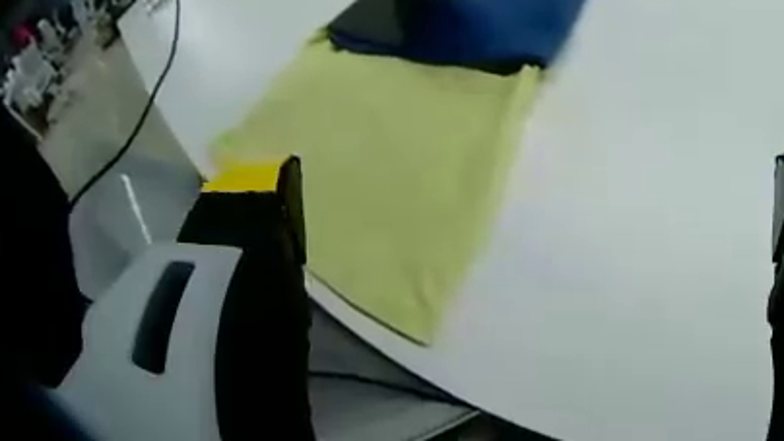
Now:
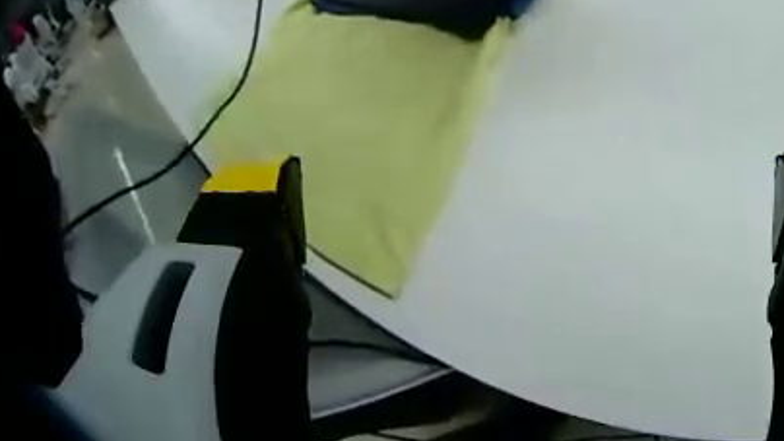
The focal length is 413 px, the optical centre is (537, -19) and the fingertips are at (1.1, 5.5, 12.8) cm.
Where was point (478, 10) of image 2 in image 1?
[506, 54]
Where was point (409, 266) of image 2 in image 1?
[440, 312]
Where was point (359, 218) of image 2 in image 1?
[391, 266]
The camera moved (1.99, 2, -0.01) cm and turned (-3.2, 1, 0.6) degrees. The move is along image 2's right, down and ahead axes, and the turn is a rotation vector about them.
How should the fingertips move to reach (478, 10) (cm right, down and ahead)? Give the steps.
In image 1: (506, 54)
Lens distortion: small
Without the rotation = (506, 54) rotated by (3.2, -1, -0.6) degrees = (500, 31)
Disparity in x = 500 - 478 = 22 px
Pixels from centre = 500 - 537 = -37 px
Depth = (focal length · move right - pixels from centre · move ahead) / disparity = (413 · 1.99 - (-37) · (-0.01)) / 22 = (821.87 - 0.37) / 22 = 821.5 / 22 = 37.3 cm
Right of the camera = (x - centre x) · depth / focal length = (478 - 537) · 37.3 / 413 = -5.3 cm
Down from the camera = (y - centre y) · depth / focal length = (10 - (-19)) · 37.3 / 413 = 2.6 cm
From the fingertips = (right, down, depth) - fingertips = (-5.3, 2.6, 37.3) - (1.1, 5.5, 12.8) = (-6.4, -2.9, 24.5) cm
Between the fingers? no
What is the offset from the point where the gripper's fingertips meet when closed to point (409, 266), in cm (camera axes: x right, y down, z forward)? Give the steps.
In image 1: (440, 312)
Lens distortion: too large to triangulate
Estimated depth ≈ 20.6 cm
Right of the camera ≈ -8.1 cm
Down from the camera ≈ 18.0 cm
From the fingertips = (right, down, depth) - fingertips = (-8.1, 18.0, 20.6) - (1.1, 5.5, 12.8) = (-9.2, 12.5, 7.8) cm
Between the fingers? no
